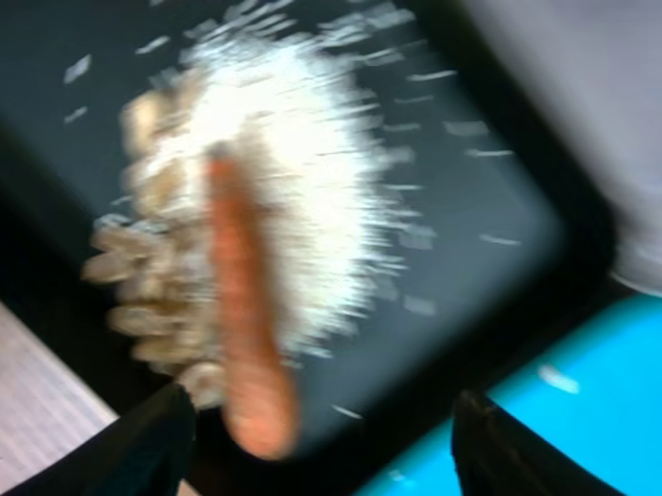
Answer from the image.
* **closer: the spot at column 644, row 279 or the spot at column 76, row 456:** The spot at column 76, row 456.
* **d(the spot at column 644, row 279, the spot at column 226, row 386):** 7.3 inches.
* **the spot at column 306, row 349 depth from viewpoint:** 7.9 inches.
